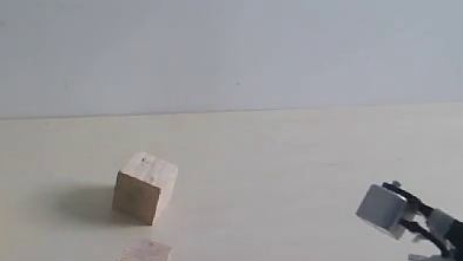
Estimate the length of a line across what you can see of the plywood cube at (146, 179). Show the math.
Real size: about 6.5 cm
Edges: (132, 215), (156, 157)
Apparent size = sqrt((156 - 132)^2 + (215 - 157)^2) = 63 px
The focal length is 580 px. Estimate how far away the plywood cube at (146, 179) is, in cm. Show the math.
Depth = focal length * real size / apparent size = 580 * 6.5 / 63 = 59.8 cm
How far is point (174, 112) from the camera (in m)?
0.795
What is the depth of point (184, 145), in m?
0.732
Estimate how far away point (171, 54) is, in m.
0.732
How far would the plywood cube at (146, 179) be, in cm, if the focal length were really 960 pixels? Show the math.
Depth = focal length * real size / apparent size = 960 * 6.5 / 63 = 99.0 cm
